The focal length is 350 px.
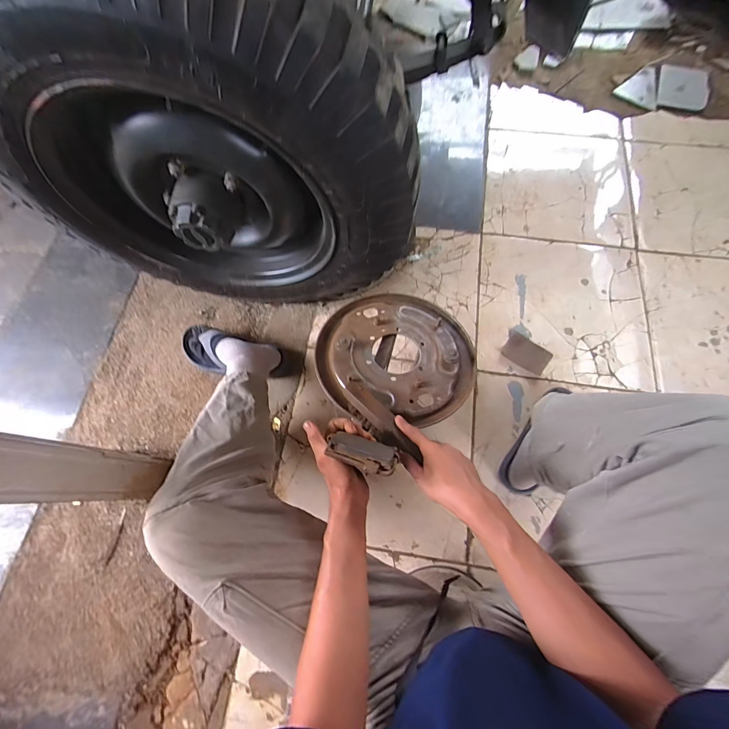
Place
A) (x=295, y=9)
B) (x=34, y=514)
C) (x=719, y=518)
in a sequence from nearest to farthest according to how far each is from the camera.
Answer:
(x=719, y=518)
(x=295, y=9)
(x=34, y=514)

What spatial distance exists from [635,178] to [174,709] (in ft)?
5.449

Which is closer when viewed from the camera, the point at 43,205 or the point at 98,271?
the point at 43,205

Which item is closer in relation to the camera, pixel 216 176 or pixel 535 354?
pixel 216 176

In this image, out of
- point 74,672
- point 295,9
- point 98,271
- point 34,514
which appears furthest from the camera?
point 98,271

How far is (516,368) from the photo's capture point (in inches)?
32.35

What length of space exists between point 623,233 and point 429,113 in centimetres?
66.1

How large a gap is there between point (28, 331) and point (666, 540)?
131.0cm

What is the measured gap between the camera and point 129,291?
950mm

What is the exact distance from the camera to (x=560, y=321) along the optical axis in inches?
33.74

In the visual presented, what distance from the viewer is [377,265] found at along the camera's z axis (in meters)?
0.680

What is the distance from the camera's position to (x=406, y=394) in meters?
0.637

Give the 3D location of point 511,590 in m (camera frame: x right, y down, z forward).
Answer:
(0.158, 0.242, 0.378)

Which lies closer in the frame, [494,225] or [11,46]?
[11,46]

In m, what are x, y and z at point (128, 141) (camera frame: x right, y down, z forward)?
(-0.345, -0.326, 0.518)

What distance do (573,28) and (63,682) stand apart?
125.2 cm

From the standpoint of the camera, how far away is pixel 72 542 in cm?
72.2

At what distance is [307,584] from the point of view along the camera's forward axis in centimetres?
42.6

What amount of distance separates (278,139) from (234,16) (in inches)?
4.56

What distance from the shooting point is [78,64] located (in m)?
0.362

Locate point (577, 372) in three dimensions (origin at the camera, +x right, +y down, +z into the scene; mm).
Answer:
(493, 17, 819)

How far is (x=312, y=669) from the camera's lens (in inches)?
13.72

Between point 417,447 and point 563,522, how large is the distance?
7.77 inches
